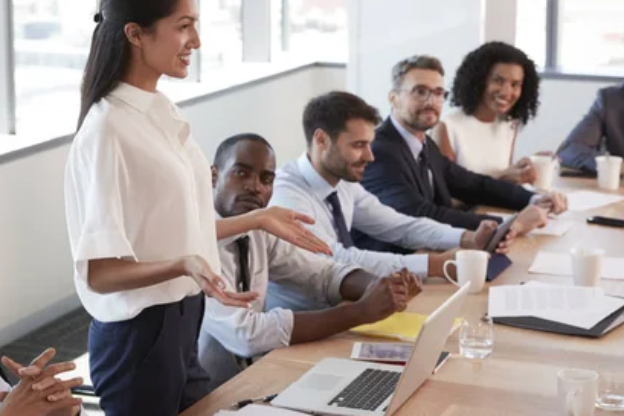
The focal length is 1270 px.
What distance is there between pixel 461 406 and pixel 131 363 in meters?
0.71

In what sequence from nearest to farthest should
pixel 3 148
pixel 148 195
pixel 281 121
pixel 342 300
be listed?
pixel 148 195 < pixel 342 300 < pixel 3 148 < pixel 281 121

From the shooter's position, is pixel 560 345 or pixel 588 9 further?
pixel 588 9

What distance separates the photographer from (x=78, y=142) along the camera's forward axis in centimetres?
268

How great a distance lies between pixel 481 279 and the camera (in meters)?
3.59

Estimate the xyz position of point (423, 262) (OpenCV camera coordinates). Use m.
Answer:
(0.33, 0.16, 3.79)

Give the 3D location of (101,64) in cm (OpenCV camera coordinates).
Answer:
(-46, -31, 275)

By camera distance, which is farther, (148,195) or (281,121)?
(281,121)

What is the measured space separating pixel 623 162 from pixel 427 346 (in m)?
3.13

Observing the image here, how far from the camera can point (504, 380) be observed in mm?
2874

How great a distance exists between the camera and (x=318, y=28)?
31.2 feet

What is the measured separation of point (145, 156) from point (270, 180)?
2.73ft

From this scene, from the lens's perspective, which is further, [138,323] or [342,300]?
[342,300]

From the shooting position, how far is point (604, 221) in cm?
452

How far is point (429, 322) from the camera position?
2605 mm

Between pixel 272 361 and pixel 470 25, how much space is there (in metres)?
5.12

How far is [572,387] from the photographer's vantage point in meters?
2.57

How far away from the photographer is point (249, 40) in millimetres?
8924

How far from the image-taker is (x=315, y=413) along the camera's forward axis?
264cm

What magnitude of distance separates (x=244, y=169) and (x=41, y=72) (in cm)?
331

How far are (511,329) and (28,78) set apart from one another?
376 centimetres

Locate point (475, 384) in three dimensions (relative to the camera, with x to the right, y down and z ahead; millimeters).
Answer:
(365, 396, 2846)

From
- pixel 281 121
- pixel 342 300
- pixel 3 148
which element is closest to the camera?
pixel 342 300
